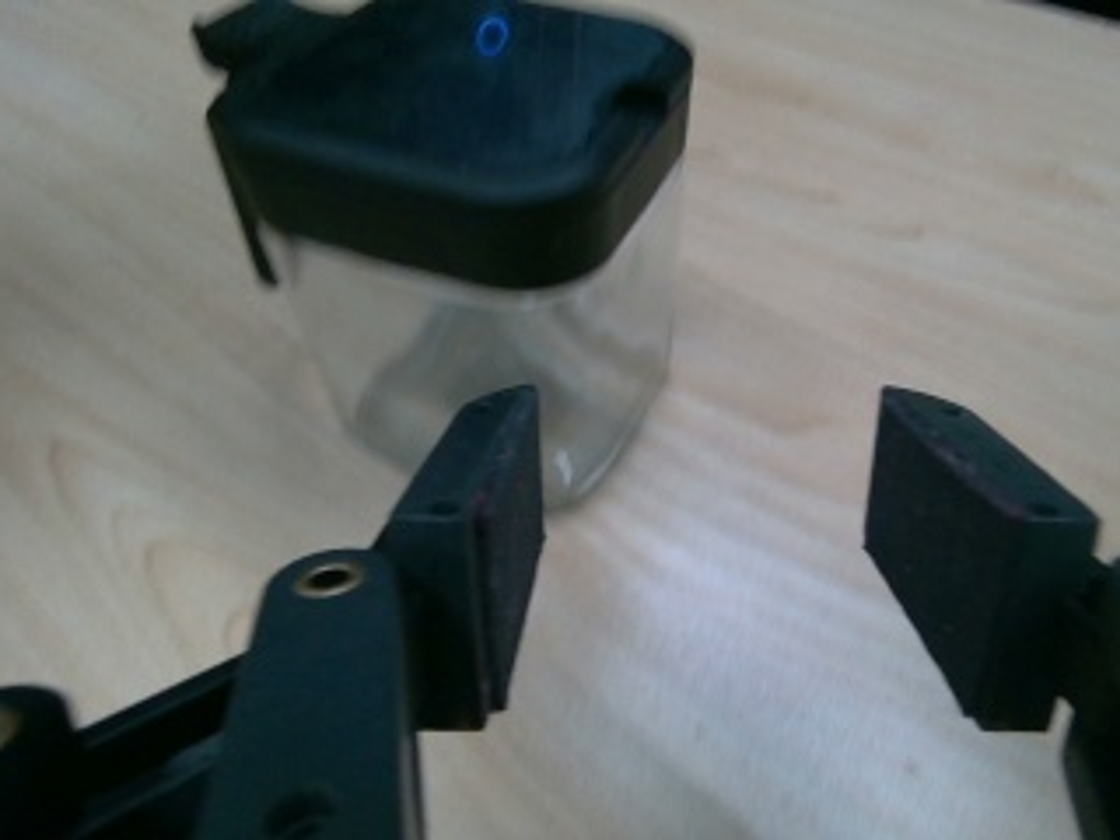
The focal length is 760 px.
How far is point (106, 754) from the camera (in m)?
0.06
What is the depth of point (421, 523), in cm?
7.1
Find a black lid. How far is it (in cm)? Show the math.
Pixel: (449, 134)
Endpoints: (214, 133), (679, 153)
Apparent size = sqrt((679 - 214)^2 + (153 - 133)^2) = 465 px
True size ≈ 8.2 cm
Depth = focal length * true size / apparent size = 760 * 8.2 / 465 = 13.4 cm
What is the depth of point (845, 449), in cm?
19.4
